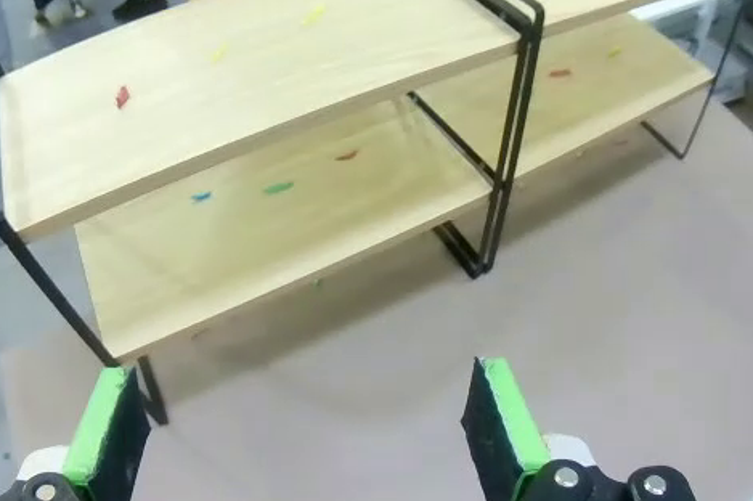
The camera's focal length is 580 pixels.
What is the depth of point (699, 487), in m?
0.472
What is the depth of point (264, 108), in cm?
38.3
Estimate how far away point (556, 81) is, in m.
0.639
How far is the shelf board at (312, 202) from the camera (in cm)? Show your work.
Real size ≈ 38.8 cm
Endpoints: (92, 296), (448, 145)
Apparent size = √((448 - 92)² + (296 - 145)²) = 387 px
Depth = focal length × real size / apparent size = 580 × 38.8 / 387 = 58.1 cm
